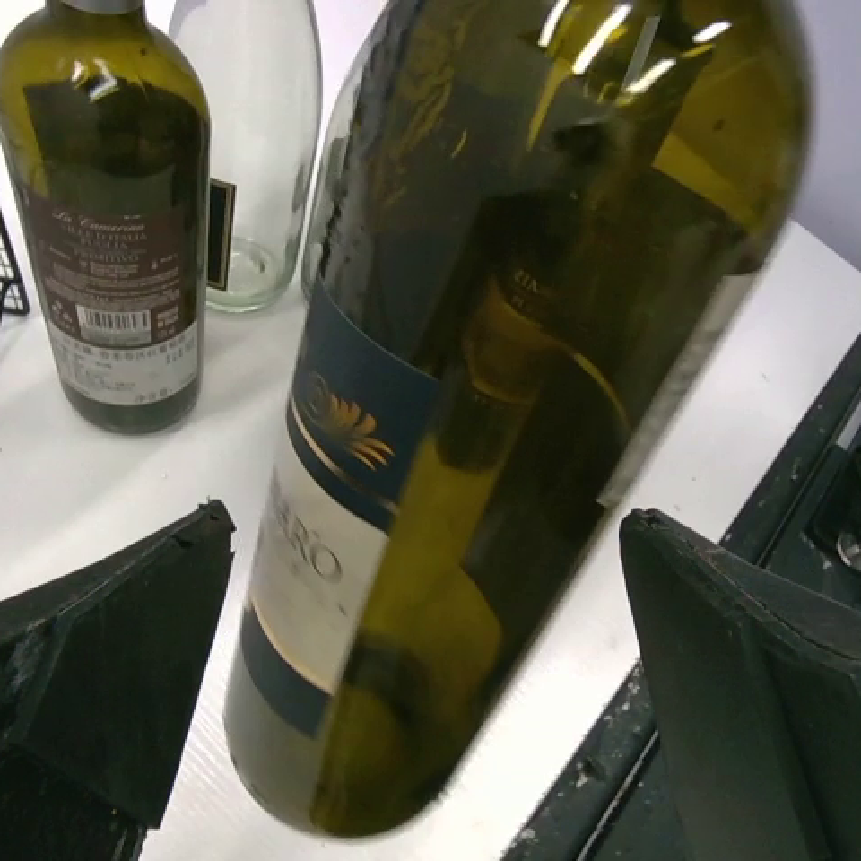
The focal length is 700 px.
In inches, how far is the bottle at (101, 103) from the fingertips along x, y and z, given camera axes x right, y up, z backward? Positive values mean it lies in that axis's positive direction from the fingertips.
(-4.5, 5.2, -3.4)

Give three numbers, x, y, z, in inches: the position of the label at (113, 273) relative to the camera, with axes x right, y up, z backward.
(-5.5, 2.7, -11.2)

